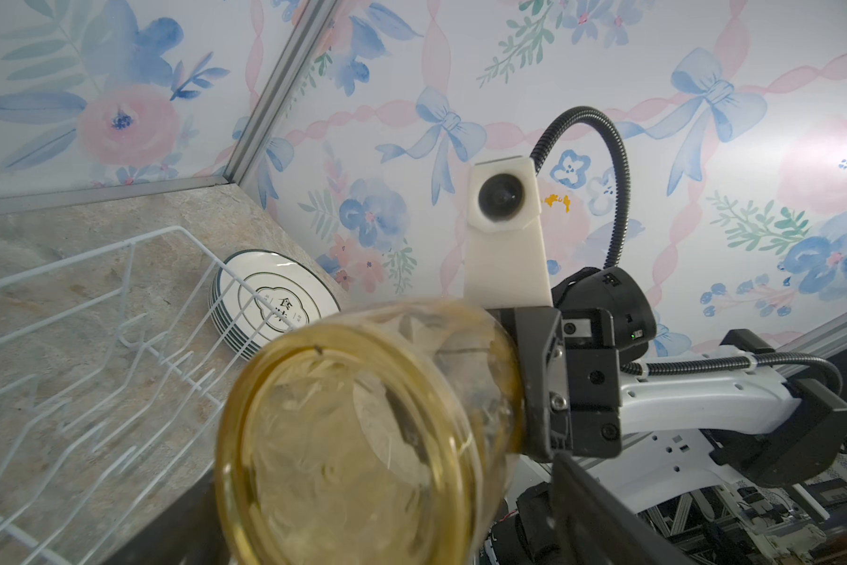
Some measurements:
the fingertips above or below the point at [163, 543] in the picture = above
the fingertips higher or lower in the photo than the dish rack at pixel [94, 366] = lower
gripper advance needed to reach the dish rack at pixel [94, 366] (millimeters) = 184
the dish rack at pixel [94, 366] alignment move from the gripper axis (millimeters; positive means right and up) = [-288, -110]
